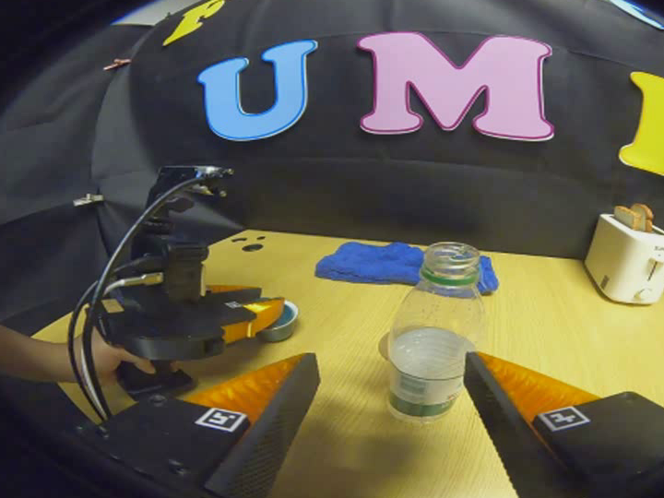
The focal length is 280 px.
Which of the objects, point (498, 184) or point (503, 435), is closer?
point (503, 435)

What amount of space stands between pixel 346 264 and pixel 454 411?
16.75 inches

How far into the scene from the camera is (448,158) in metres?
0.54

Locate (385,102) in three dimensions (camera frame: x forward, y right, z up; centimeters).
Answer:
(51.3, 9.3, 36.1)

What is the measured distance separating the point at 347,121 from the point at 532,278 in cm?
57.4

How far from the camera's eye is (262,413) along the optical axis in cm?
8.3

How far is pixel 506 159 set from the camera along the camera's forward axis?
1.569 ft

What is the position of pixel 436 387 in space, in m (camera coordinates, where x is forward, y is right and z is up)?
(0.169, 0.072, -0.115)

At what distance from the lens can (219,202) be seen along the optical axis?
758 millimetres

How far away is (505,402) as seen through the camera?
0.07m

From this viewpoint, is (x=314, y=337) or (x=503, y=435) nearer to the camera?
(x=503, y=435)

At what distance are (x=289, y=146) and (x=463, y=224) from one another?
1.626 feet

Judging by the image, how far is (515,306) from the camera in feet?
1.31

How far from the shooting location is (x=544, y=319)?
0.35 metres

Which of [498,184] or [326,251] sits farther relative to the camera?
[326,251]

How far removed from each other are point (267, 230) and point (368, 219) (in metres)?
0.34

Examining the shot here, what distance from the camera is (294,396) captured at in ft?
0.35

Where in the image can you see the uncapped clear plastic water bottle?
(435, 347)
